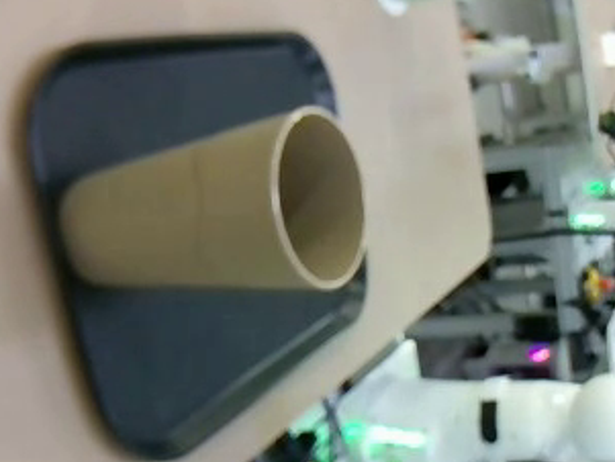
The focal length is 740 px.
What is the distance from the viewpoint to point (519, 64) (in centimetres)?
212.4

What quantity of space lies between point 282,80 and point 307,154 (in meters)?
0.248

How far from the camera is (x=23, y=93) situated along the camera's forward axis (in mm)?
398

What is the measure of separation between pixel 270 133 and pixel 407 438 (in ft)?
2.227

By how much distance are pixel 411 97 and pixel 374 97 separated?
94 millimetres

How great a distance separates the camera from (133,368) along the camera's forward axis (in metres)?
0.449

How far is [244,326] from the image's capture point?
1.800 feet

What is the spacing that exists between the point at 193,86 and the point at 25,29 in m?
0.144

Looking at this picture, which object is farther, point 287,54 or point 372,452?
point 372,452

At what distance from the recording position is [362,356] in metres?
0.694

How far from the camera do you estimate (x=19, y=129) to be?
1.297ft

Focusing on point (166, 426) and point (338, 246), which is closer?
point (338, 246)

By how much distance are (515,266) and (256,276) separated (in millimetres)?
2115

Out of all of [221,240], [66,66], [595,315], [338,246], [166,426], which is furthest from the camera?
[595,315]

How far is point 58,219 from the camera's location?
1.345 feet

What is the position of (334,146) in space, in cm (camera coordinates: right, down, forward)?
(1.3, -4.3, 37.9)

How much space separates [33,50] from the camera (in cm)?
40.5

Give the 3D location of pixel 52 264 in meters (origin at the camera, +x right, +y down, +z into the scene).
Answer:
(-0.145, 0.016, 0.407)

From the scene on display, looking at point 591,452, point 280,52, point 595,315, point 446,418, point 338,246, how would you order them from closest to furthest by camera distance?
point 338,246, point 280,52, point 591,452, point 446,418, point 595,315

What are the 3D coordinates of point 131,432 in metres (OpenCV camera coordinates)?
(-0.110, 0.121, 0.440)

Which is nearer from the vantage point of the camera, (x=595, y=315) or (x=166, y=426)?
(x=166, y=426)

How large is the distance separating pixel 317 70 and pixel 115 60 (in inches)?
9.21

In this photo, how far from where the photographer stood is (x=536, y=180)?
2227 mm
